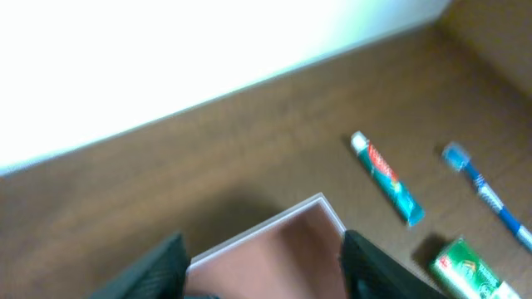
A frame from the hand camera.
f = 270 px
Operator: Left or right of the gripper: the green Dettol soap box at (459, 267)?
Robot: right
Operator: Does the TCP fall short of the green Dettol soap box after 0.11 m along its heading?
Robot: yes
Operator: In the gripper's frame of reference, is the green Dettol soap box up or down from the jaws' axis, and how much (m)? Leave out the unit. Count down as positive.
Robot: 0.199
